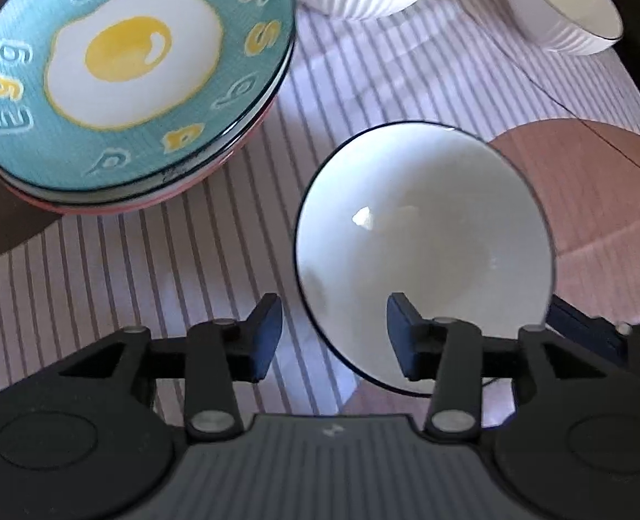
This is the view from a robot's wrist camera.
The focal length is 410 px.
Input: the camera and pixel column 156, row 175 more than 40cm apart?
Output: No
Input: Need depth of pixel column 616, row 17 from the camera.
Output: Depth: 25.0cm.
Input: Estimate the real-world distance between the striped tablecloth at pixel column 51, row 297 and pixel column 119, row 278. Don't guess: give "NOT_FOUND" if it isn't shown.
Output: approx 4.3cm
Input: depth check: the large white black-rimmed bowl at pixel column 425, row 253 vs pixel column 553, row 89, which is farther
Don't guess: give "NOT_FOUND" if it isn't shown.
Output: Pixel column 553, row 89 sits farther back.
